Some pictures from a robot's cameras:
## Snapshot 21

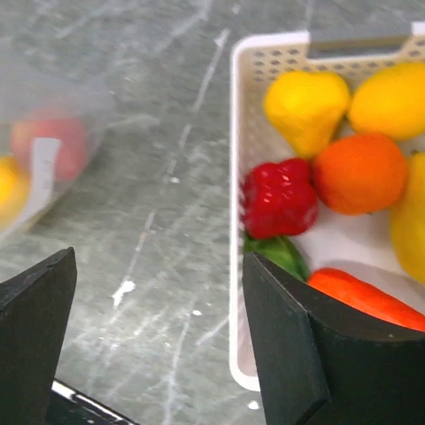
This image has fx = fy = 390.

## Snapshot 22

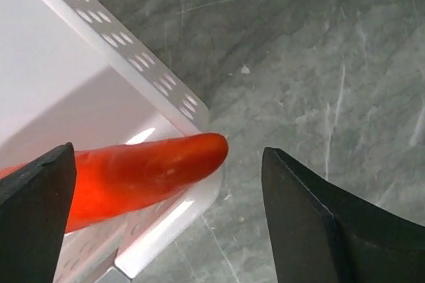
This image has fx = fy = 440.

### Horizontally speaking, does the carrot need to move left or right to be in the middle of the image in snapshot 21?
left

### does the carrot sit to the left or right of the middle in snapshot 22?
left

